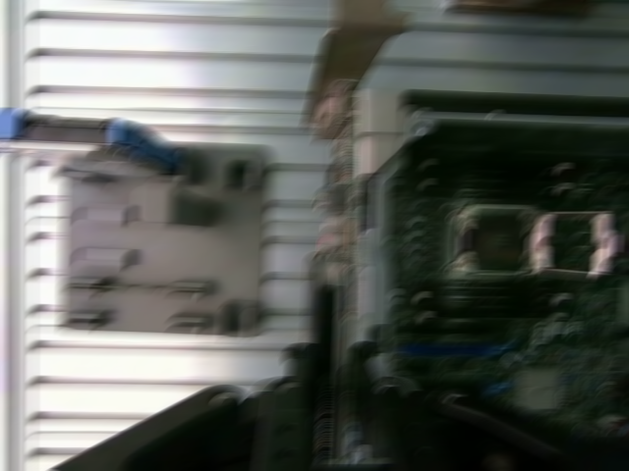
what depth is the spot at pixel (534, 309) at Roughly 41.0 centimetres.
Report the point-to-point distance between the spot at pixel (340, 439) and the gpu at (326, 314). Roughly 4.6 centimetres.
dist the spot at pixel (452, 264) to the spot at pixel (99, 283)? Roughly 36.9 centimetres.
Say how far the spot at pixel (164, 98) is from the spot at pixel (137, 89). Roughly 3.1 centimetres.
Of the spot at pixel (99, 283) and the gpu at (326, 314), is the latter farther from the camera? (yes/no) No.
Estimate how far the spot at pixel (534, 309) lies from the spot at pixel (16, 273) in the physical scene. Roughly 56.2 centimetres.
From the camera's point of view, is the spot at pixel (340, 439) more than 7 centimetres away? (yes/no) Yes.
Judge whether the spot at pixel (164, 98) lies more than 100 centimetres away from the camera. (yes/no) No.
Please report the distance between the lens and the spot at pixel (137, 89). Roughly 42.0 centimetres.
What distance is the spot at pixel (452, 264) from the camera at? Roughly 40.9 centimetres.
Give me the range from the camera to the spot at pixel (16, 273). Roughly 42.0 centimetres.
